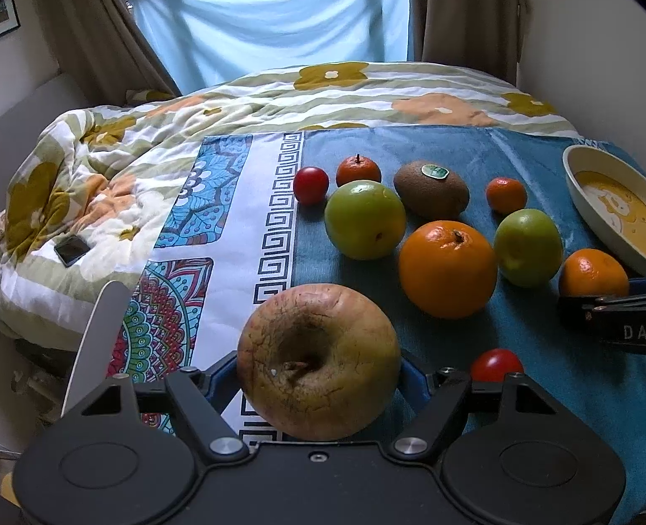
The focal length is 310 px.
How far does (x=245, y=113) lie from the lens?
2.933 feet

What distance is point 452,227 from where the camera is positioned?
17.0 centimetres

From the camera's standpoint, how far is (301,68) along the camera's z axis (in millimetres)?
1086

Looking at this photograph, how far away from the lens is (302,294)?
0.416 feet

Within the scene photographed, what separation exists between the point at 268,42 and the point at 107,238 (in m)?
1.233

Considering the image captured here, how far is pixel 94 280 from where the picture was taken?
0.496m

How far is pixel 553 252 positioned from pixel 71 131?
1139 mm

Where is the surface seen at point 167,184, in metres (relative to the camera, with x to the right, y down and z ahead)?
(-0.393, -0.205, 0.708)

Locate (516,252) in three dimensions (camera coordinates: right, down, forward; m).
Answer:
(0.124, -0.008, 0.173)

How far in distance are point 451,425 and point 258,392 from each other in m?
0.075

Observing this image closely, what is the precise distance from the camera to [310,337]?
0.386ft

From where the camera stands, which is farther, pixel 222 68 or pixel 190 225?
pixel 222 68

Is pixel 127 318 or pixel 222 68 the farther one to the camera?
pixel 222 68

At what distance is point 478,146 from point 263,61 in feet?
4.619

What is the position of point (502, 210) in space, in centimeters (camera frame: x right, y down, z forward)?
(15.0, -4.6, 23.0)

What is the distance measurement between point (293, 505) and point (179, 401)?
4.9 centimetres

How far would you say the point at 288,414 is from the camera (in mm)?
109

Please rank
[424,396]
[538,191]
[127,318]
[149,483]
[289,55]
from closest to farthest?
[149,483] < [424,396] < [127,318] < [538,191] < [289,55]

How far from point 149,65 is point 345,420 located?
1732 millimetres

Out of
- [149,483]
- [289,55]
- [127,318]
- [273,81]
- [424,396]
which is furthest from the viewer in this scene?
[289,55]

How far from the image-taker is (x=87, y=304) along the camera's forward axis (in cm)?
48.3

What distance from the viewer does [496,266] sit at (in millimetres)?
164
